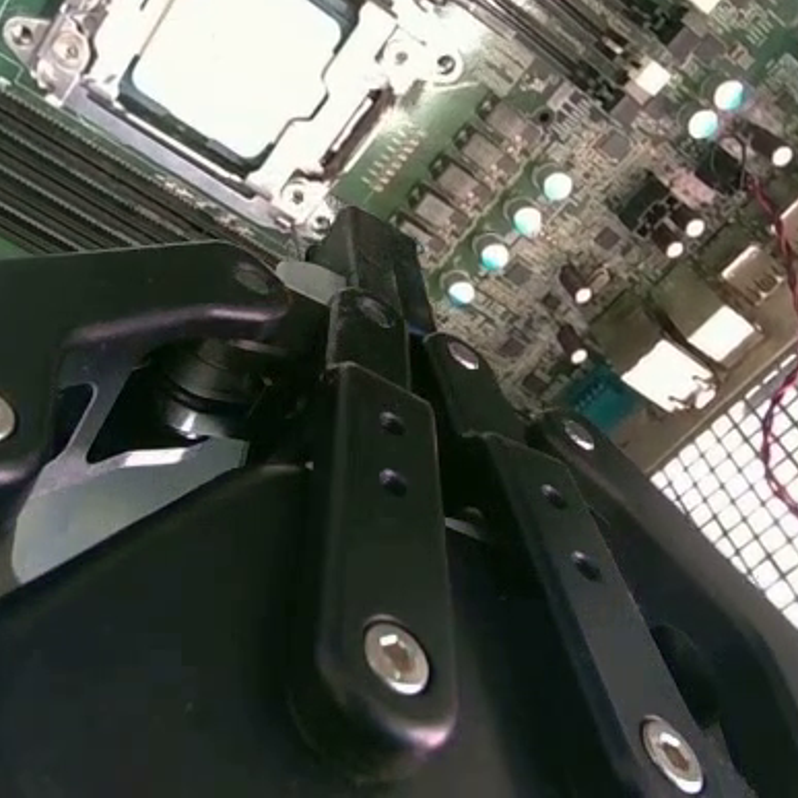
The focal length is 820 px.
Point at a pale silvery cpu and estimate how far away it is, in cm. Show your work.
Pixel: (236, 40)
Opposite edges: (170, 8), (316, 105)
Apparent size = √((316 - 170)² + (105 - 8)²) = 175 px
Real size ≈ 4.4 cm
Depth = focal length · real size / apparent size = 820 · 4.4 / 175 = 20.6 cm
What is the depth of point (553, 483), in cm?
9.5
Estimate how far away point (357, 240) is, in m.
0.15
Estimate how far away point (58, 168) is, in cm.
22.8
